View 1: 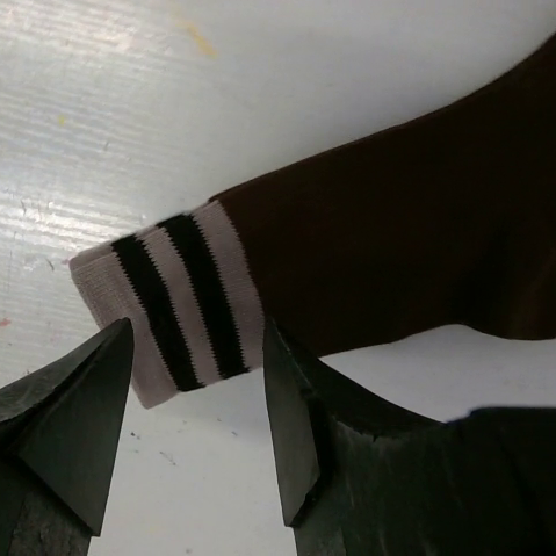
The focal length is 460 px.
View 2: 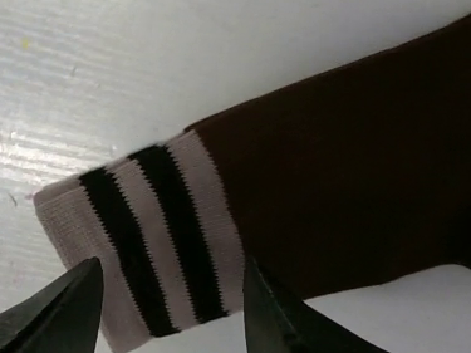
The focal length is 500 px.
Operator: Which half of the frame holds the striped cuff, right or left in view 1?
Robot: left
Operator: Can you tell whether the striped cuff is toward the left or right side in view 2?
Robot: left
